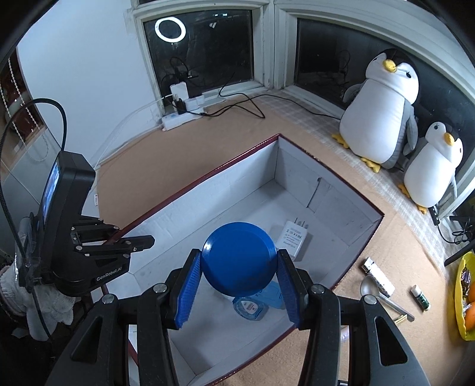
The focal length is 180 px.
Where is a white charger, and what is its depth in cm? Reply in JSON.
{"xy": [294, 237], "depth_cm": 24.9}
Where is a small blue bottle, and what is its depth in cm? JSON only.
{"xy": [249, 307], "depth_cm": 20.6}
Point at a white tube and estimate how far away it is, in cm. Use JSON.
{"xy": [377, 276], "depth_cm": 21.4}
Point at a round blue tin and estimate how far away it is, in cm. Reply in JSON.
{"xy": [237, 258], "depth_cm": 11.2}
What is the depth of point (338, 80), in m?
0.663
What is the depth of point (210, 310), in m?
0.221
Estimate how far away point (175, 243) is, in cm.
26.8
